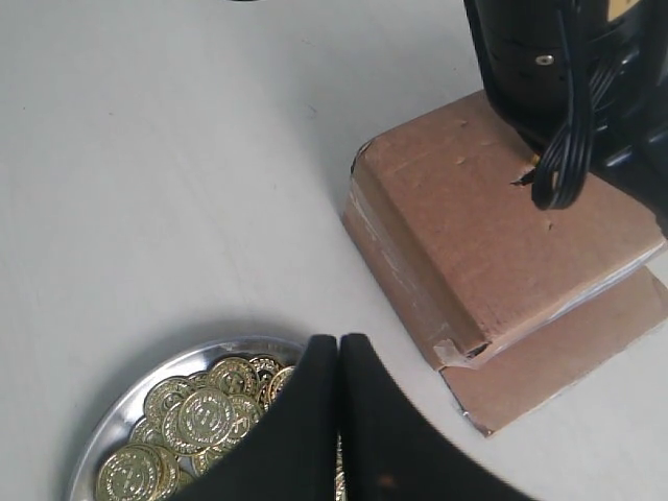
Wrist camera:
From the camera's view, does the round silver plate at column 112, row 432 sit to the right or to the left of the brown cardboard box at column 476, row 268?
left
Would a person carrying the brown cardboard box at column 476, row 268 over to the gold coin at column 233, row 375 have to move it toward the right or the left side of the photo?
left
Picture-wise, does getting the round silver plate at column 112, row 432 to the brown cardboard box at column 476, row 268 require moving it down or up?
up
